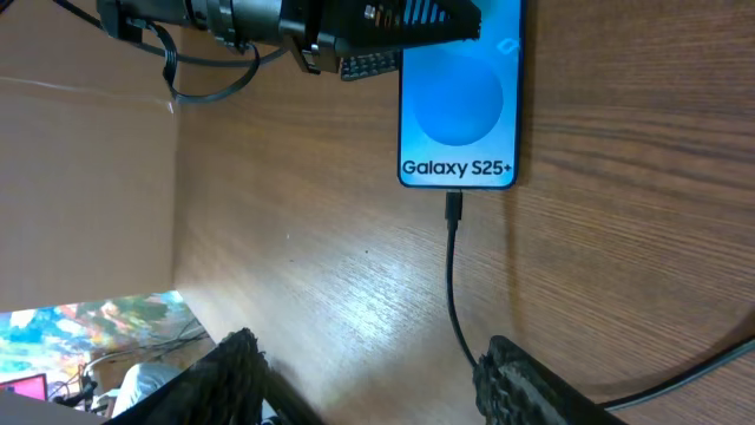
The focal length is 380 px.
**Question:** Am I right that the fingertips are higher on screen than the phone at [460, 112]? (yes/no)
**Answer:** no

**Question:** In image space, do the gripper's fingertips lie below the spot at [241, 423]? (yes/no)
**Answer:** no

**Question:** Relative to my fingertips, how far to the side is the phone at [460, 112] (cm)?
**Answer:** right 6 cm

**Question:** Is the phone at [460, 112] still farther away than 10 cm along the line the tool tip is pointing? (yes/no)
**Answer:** yes

